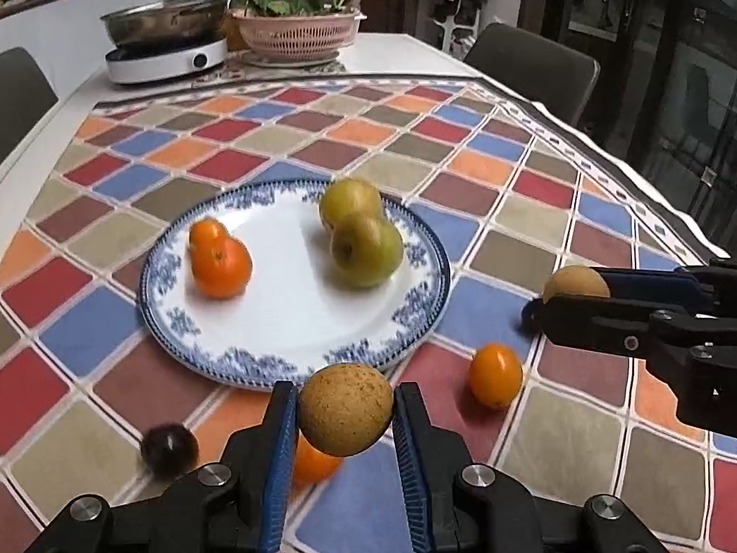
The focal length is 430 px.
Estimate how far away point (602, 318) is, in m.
0.127
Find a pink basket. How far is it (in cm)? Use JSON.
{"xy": [273, 36], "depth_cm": 67.3}
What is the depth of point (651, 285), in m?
0.139
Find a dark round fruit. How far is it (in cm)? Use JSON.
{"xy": [168, 450], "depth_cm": 18.2}
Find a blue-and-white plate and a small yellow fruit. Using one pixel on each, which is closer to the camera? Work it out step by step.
Blue-and-white plate: pixel (297, 319), depth ~ 27.3 cm
Small yellow fruit: pixel (344, 415), depth ~ 10.3 cm
Comparison: 10.3 < 27.3
Answer: small yellow fruit
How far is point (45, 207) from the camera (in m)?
0.374
